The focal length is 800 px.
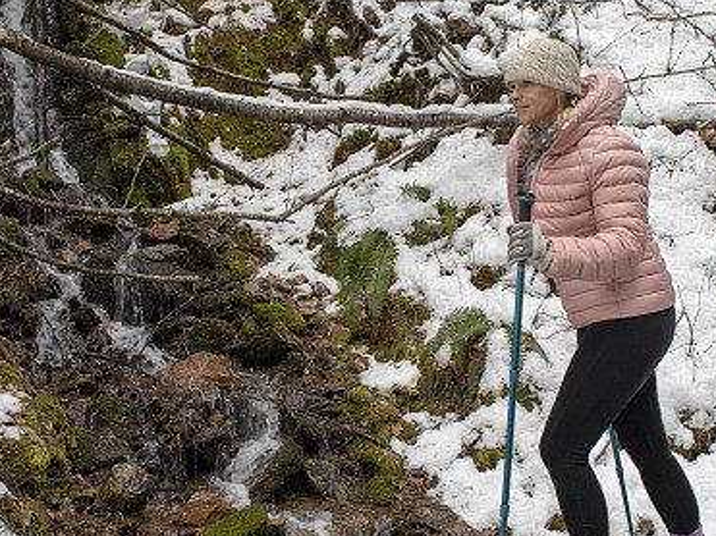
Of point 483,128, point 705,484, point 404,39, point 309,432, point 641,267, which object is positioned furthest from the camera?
point 404,39

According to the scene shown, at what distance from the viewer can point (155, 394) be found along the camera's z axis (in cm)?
601

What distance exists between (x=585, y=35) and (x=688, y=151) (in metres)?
1.71

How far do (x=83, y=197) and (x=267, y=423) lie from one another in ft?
13.5

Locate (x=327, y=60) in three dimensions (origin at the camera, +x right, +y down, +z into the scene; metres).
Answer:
(-0.33, -2.32, 8.95)

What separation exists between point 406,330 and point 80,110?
5364 mm

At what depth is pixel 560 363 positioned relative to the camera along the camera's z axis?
5.48 m

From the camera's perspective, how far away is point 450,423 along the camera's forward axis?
5.65 metres

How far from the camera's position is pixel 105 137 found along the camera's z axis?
30.6 ft

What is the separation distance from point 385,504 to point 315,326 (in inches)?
80.1

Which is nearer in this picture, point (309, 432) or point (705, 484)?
point (705, 484)

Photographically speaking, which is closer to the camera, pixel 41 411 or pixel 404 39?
pixel 41 411

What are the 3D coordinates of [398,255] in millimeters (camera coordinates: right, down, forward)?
(358, -109, 6853)

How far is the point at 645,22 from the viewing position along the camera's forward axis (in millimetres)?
7735

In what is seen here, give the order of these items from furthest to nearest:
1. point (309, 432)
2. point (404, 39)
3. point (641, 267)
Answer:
1. point (404, 39)
2. point (309, 432)
3. point (641, 267)

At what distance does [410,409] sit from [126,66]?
5779 mm

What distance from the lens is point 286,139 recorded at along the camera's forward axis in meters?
9.00

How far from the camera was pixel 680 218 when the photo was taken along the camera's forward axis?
605 cm

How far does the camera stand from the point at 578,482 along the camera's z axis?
3054 millimetres

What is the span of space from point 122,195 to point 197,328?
107 inches

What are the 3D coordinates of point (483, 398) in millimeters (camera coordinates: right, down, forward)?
(894, 920, 5614)

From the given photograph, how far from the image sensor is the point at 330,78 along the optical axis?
8.78m

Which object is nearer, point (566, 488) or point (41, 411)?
point (566, 488)
